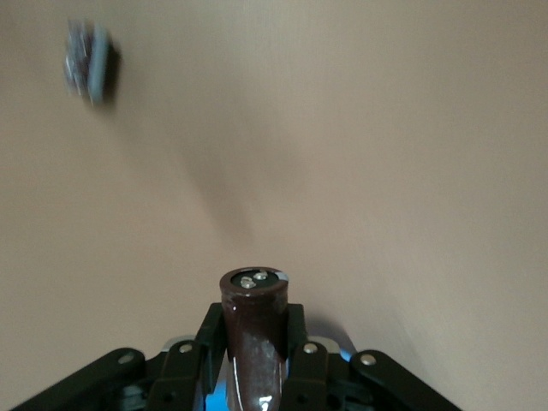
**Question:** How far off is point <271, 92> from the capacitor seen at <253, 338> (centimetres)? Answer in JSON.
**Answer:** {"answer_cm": 19.2}

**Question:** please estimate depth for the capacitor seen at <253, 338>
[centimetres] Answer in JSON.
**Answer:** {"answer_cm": 13.5}

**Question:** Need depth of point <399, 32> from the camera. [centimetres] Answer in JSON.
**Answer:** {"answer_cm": 24.5}

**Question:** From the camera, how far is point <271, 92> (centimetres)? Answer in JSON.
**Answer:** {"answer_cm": 26.1}

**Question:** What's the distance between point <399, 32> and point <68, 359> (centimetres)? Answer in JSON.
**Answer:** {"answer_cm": 40.9}

